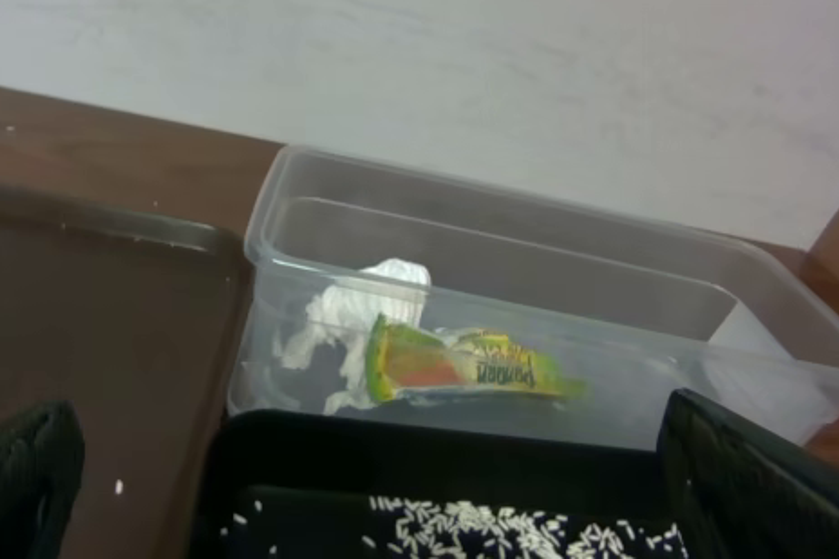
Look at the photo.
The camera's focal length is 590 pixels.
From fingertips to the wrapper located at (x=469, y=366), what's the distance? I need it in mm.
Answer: Approx. 191 millimetres.
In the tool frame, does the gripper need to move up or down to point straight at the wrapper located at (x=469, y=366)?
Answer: Down.
